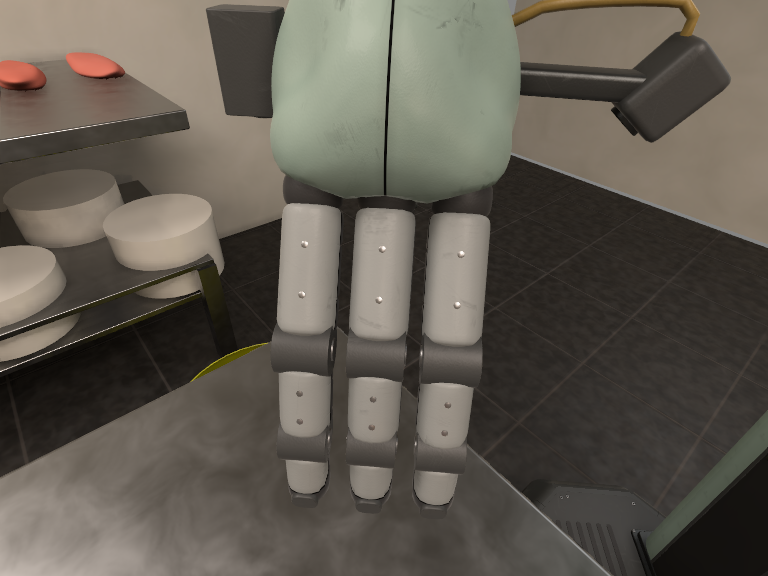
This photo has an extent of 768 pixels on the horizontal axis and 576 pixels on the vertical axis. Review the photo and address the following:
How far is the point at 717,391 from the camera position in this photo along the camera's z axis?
1575 millimetres

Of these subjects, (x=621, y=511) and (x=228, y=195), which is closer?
(x=621, y=511)

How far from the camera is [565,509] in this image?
96.6 centimetres

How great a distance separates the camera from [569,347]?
1.731 m

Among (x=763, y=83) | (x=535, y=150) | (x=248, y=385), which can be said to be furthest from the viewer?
(x=535, y=150)

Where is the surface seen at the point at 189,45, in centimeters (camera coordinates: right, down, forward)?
(-80.2, -100.0, 177.0)

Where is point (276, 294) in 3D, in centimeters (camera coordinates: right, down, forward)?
(-48.5, 2.9, 193.9)

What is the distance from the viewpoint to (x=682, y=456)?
4.470ft

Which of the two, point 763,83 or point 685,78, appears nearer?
point 685,78

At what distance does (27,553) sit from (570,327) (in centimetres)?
181.8

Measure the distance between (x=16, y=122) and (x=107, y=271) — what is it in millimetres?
464

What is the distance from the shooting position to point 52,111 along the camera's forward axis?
104.8 centimetres

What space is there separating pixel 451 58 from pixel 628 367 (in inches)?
72.52

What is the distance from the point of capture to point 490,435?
140.1 cm

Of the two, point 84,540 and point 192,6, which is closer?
point 84,540

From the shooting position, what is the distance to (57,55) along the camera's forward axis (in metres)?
1.520

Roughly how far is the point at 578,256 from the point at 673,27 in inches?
55.27

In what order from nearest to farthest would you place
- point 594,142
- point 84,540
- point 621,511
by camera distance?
point 84,540, point 621,511, point 594,142

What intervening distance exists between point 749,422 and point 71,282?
7.323ft

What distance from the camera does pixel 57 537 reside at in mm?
410

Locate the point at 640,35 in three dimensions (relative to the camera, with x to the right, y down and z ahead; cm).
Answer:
(149.6, -147.3, 250.4)

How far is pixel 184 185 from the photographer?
2.033m

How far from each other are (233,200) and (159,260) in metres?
1.013
